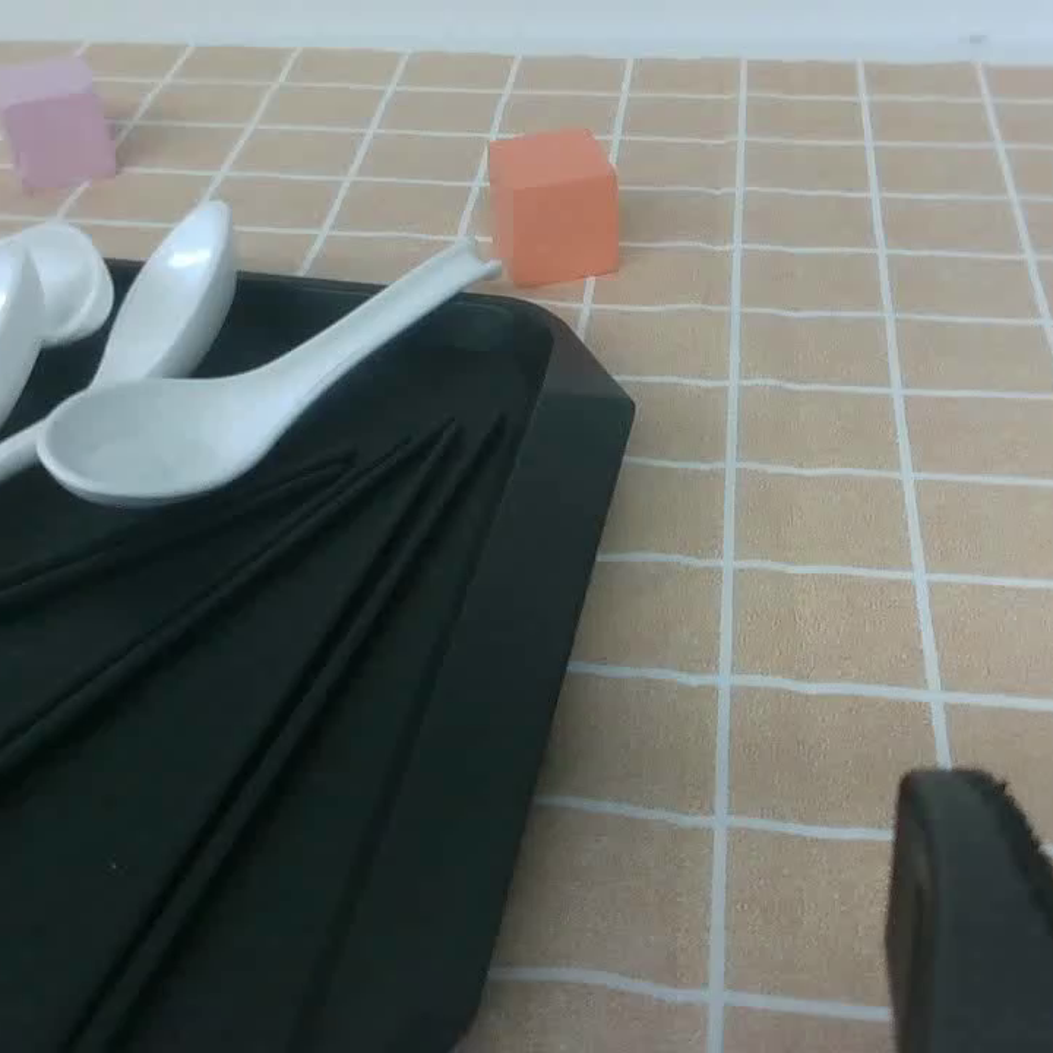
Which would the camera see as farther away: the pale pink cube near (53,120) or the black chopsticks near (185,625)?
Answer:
I think the pale pink cube.
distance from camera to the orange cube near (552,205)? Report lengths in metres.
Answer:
Somewhere near 0.445m.
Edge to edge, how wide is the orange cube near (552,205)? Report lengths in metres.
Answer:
0.044m or so.
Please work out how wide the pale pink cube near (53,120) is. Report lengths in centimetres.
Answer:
Maybe 4.1cm.
